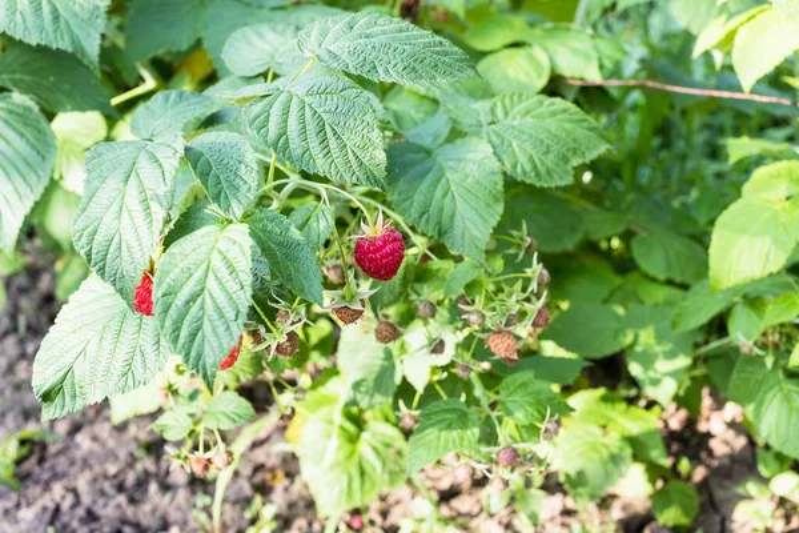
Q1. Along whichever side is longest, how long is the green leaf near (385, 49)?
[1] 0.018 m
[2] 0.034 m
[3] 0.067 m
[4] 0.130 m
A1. [3]

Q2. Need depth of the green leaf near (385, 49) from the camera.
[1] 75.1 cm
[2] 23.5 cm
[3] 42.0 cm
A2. [3]

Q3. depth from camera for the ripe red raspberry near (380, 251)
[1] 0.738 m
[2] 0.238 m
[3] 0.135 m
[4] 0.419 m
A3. [4]

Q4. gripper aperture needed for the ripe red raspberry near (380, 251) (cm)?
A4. 1.8 cm.

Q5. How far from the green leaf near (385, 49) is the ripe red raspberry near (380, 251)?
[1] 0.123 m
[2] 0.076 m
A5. [2]

